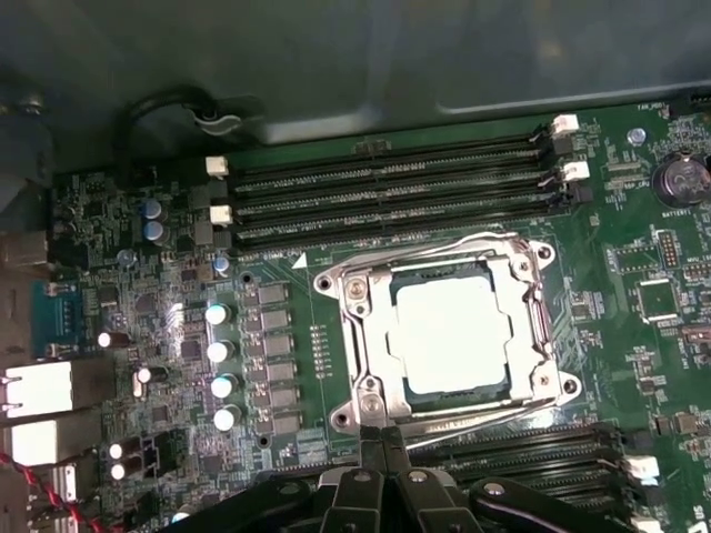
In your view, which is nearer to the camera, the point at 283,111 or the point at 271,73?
the point at 271,73

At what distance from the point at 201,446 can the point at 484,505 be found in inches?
4.72

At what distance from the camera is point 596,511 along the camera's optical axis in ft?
0.543

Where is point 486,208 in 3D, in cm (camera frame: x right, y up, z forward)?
(5.6, 2.7, 18.8)

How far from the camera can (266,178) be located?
187 mm

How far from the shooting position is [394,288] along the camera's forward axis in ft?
0.588

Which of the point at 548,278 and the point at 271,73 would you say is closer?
the point at 271,73

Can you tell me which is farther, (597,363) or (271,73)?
(597,363)

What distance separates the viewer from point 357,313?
17.9 cm

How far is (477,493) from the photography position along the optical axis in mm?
103

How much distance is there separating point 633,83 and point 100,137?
0.220 metres

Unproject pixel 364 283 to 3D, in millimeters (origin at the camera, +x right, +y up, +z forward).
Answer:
(4, -5, 179)

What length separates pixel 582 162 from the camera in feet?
0.570

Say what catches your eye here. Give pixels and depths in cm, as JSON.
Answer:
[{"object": "cpu cover", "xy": [361, 332], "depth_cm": 17.7}, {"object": "thin locking lever", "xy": [460, 431], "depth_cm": 17.5}]

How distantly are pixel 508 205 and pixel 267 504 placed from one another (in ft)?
0.490

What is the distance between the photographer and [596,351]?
182 mm

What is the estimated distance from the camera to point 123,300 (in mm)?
183

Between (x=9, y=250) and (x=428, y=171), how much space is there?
16.5 centimetres
